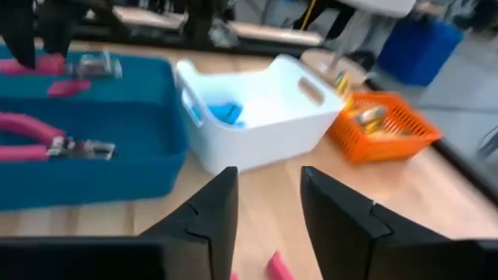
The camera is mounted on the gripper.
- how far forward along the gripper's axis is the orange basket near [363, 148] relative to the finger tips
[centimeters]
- About 26.2 centimeters
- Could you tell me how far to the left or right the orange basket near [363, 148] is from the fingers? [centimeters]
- 15.5 centimeters right
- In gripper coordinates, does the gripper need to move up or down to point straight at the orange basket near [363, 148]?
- Down
